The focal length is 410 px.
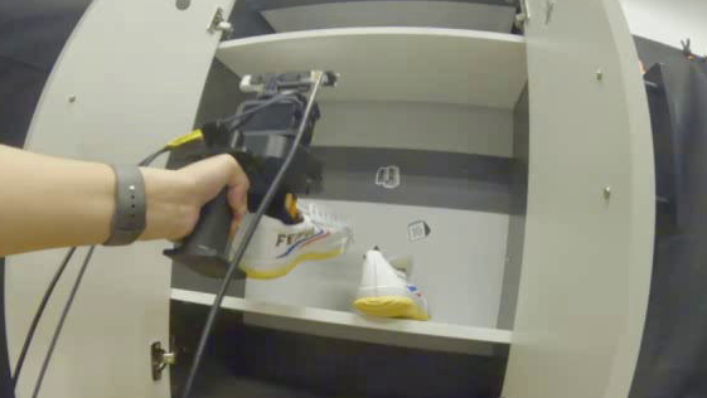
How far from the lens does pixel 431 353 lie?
24.72 inches

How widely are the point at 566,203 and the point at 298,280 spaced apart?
0.57 metres

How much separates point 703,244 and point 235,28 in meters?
1.22

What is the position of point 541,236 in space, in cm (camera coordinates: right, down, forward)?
(18.5, 3.4, 36.8)

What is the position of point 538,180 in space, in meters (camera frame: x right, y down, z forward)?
(0.195, -0.031, 0.402)

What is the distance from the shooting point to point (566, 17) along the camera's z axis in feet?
1.02

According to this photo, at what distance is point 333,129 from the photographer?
82.2cm

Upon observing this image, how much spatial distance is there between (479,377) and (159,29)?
31.24 inches

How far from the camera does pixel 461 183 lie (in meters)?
0.74

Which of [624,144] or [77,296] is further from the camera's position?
[77,296]

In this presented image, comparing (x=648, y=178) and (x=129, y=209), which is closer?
(x=648, y=178)

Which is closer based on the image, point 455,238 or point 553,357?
point 553,357

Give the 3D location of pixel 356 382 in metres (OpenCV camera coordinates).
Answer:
(0.002, 0.366, 0.647)

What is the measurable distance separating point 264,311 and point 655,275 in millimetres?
931

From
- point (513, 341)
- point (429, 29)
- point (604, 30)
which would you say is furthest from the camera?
point (429, 29)

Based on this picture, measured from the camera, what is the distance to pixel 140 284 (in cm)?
45.9

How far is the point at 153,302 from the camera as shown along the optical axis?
1.563 feet

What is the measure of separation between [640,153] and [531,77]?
0.34 m

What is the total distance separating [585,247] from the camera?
24.8 cm

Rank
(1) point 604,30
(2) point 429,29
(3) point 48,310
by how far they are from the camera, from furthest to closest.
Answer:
(2) point 429,29
(3) point 48,310
(1) point 604,30

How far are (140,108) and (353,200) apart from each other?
0.44 m

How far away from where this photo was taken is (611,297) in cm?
19.1

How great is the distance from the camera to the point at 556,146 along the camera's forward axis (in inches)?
13.91
